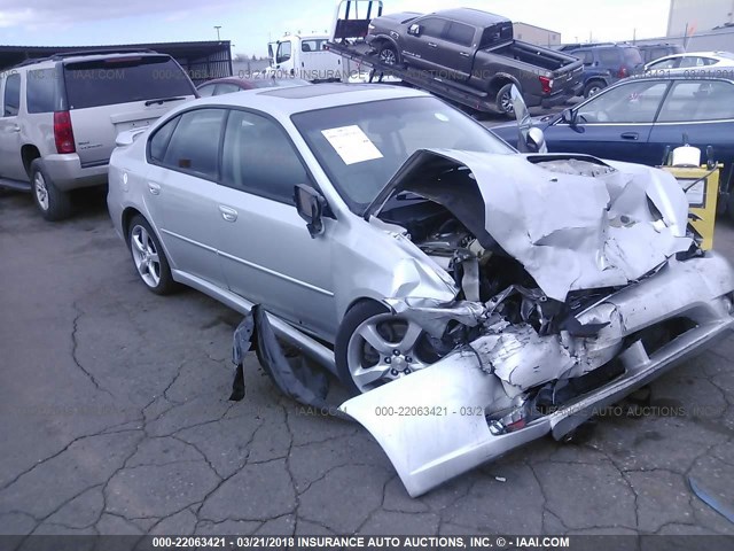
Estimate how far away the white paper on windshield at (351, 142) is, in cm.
361.7
